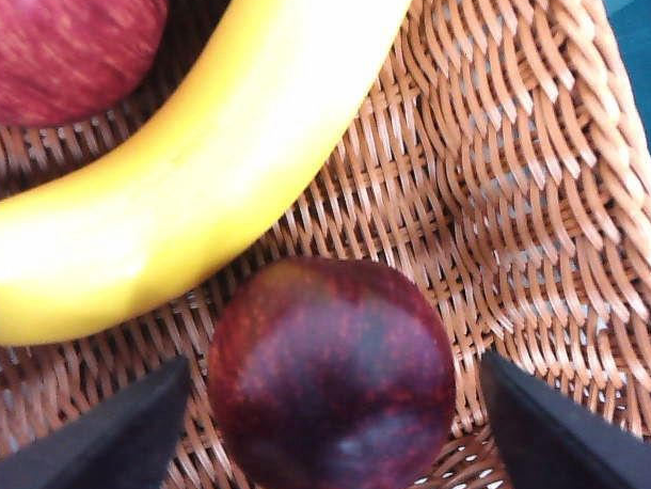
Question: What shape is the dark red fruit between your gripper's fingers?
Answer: Round

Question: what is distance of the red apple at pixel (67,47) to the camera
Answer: 10.5 centimetres

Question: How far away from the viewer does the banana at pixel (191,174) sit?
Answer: 11.9 centimetres

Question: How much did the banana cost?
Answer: Can't tell from the photo.

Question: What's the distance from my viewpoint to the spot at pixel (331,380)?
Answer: 9.8 centimetres

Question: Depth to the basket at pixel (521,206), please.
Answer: 14.2 centimetres

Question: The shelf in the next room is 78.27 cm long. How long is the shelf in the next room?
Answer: 78.27 cm

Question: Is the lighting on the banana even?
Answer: No, part of the banana is washed out by bright light.

